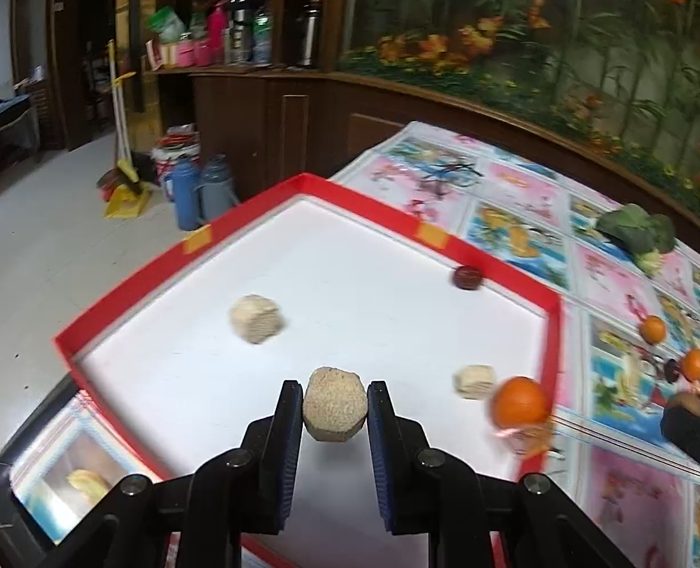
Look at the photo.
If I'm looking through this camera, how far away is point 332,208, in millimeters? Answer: about 328 mm
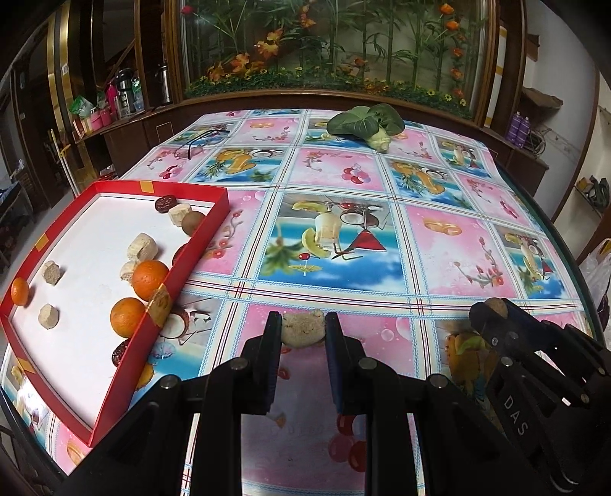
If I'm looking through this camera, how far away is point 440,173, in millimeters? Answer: about 344 mm
